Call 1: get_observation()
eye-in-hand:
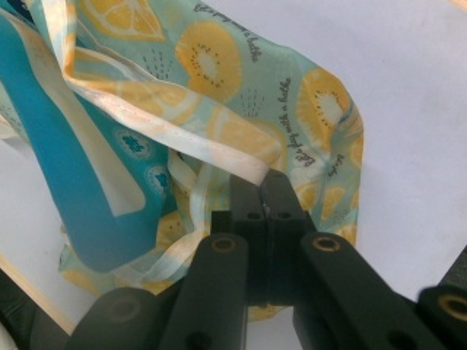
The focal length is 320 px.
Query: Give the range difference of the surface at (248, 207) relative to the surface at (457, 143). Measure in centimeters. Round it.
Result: roughly -22 centimetres
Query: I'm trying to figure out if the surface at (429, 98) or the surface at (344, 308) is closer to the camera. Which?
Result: the surface at (344, 308)
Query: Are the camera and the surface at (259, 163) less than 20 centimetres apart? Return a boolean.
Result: true
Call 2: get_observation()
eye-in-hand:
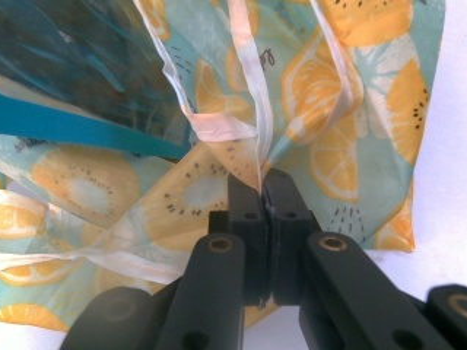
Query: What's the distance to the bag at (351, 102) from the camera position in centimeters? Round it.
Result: roughly 11 centimetres
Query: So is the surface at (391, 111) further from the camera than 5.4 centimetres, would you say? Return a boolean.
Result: true
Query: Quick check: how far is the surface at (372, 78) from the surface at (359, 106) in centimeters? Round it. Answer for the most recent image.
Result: roughly 1 centimetre
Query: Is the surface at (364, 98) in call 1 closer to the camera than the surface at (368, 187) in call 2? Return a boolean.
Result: false
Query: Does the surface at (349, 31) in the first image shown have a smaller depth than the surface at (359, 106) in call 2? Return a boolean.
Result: false
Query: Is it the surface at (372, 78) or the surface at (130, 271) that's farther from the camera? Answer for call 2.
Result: the surface at (130, 271)
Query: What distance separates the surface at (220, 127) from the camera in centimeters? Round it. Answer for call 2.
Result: roughly 11 centimetres
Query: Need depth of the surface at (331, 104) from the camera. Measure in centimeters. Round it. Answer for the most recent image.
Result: roughly 11 centimetres
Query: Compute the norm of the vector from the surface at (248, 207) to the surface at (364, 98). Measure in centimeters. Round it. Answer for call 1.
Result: roughly 28 centimetres
